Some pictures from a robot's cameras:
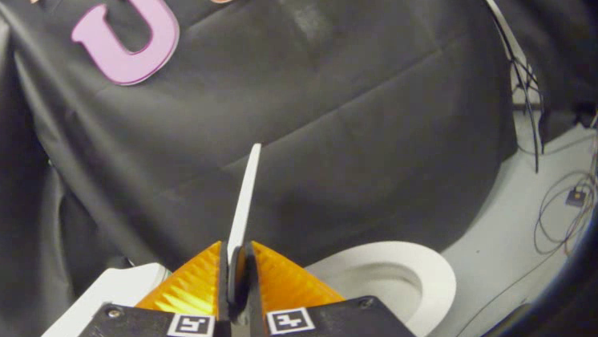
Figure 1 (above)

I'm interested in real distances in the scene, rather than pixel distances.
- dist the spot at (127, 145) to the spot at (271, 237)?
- roughly 44.9 cm
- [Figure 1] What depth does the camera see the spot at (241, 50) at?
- Estimated at 48.2 cm.
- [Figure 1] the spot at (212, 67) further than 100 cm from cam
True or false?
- False.
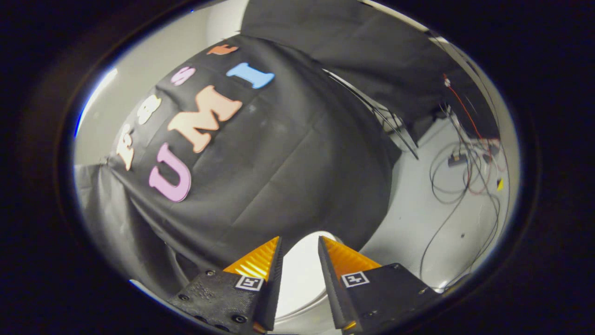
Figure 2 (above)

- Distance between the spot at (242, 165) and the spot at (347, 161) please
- The distance is about 47.5 cm.
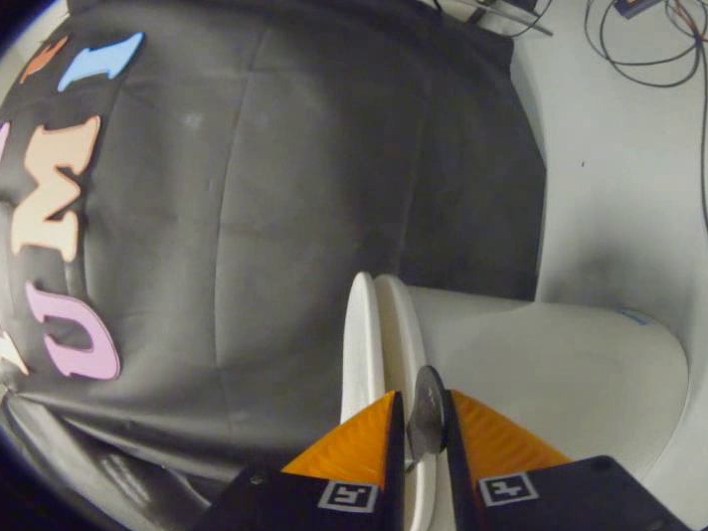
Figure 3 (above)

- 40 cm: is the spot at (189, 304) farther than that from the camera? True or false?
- True.
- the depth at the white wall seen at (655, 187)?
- That's 20.7 cm.
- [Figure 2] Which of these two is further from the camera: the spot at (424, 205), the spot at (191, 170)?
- The spot at (191, 170) is the farther one.
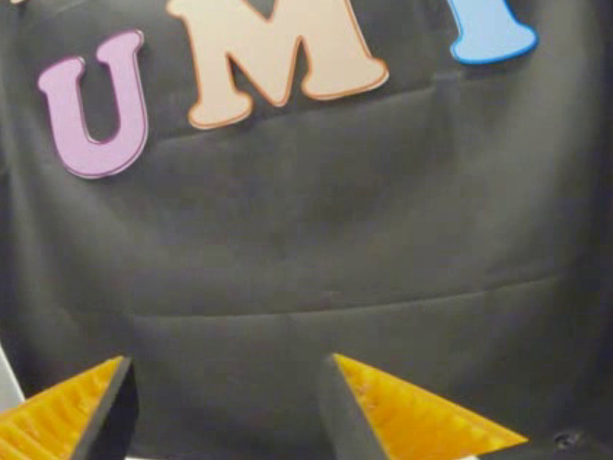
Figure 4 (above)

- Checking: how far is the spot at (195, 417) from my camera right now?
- Maybe 79.8 cm.
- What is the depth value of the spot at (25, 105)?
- Somewhere near 85.3 cm.
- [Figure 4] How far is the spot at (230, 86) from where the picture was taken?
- Around 76.7 cm.
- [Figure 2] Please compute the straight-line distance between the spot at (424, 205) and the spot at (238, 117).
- About 90.0 cm apart.
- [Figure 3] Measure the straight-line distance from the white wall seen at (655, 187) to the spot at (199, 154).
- It's about 67.7 cm.
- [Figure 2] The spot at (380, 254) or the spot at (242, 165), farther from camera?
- Farther: the spot at (242, 165)
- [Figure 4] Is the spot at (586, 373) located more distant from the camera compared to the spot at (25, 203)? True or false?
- False.
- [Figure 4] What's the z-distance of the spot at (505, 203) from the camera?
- Somewhere near 69.8 cm.
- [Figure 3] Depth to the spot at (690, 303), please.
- Roughly 15.4 cm.
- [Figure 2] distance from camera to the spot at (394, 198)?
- The depth is 61.5 cm.
